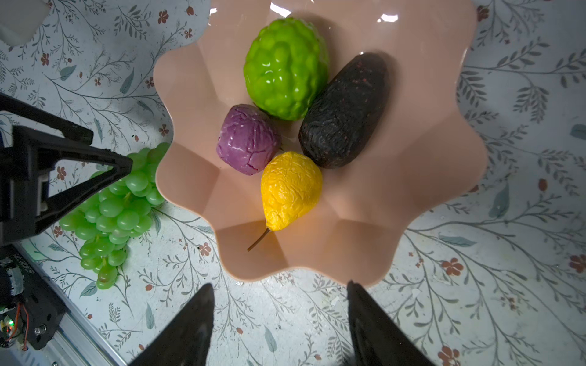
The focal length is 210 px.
When passing the purple ball at x=249, y=141 over to the dark avocado at x=345, y=112, does the object travel leftward in the photo?
no
After a quarter turn clockwise of the image, which of the purple ball at x=249, y=141 or the bumpy lime-green ball at x=287, y=60 lies closer to the left edge?
the purple ball
